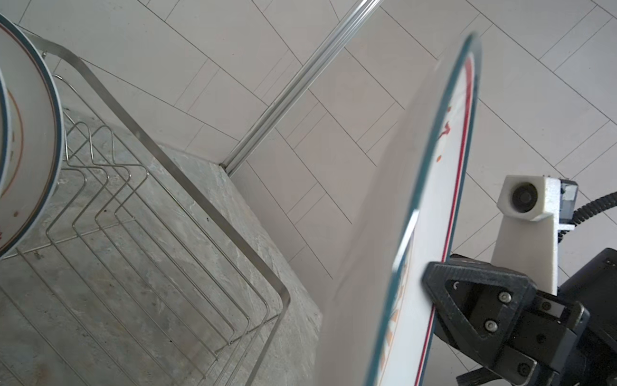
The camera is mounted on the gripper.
depth of the spot at pixel 244,9
Options: 65.3 centimetres | 104.2 centimetres
65.3 centimetres
What's the 3D distance the spot at pixel 232,50 to the spot at pixel 525,221?
Options: 44.0 centimetres | 63.2 centimetres
63.2 centimetres
For this image, determine the depth of the spot at pixel 525,221.
Options: 5.9 centimetres | 24.9 centimetres | 51.1 centimetres | 12.1 centimetres
24.9 centimetres
Is the spot at pixel 475,294 farther from the camera than the spot at pixel 609,101?
Options: No | Yes
No
Tell me how much more distant the spot at pixel 232,50 is than the spot at pixel 422,359.
Options: 49.5 centimetres | 82.7 centimetres
49.5 centimetres
Looking at this photo, what's the depth of the spot at pixel 238,176?
Options: 93.8 centimetres | 44.7 centimetres
93.8 centimetres
Please compute the straight-line distance between the spot at pixel 609,101 and the spot at pixel 244,9.
Options: 46.2 centimetres | 73.2 centimetres | 29.2 centimetres | 116.0 centimetres
73.2 centimetres
